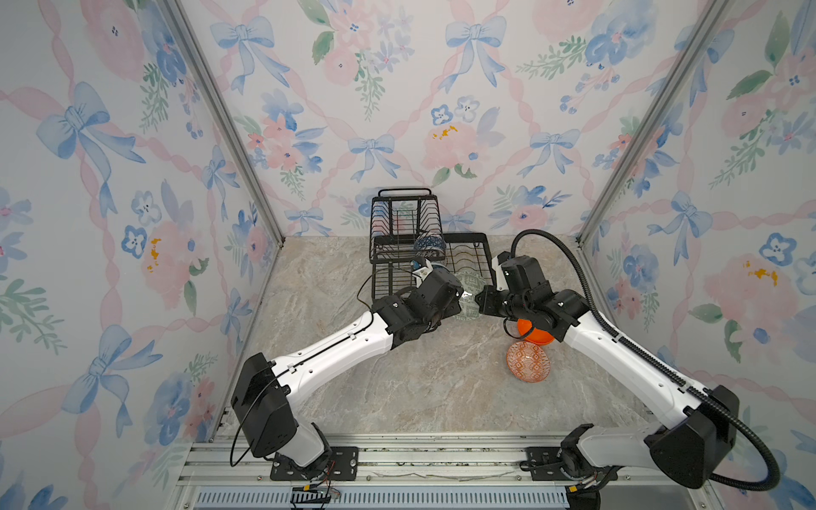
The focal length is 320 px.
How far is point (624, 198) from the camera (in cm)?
103.5
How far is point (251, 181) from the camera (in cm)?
102.4
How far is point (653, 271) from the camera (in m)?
0.902
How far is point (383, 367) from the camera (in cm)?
91.0
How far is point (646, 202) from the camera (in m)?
0.931
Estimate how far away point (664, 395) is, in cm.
42.7
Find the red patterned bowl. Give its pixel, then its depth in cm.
(528, 361), 90.4 cm
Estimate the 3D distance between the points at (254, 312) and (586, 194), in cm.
120.9
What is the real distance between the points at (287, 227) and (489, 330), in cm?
83.6
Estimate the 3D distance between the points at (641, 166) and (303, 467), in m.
1.185
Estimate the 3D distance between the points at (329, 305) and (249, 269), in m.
0.299
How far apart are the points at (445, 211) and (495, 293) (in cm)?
54.4
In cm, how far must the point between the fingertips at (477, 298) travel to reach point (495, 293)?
10.3
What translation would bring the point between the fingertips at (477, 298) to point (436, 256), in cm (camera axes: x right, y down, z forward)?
-9.9, -10.7, 4.7
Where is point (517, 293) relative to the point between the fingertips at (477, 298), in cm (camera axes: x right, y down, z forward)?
3.8, -2.5, -19.0
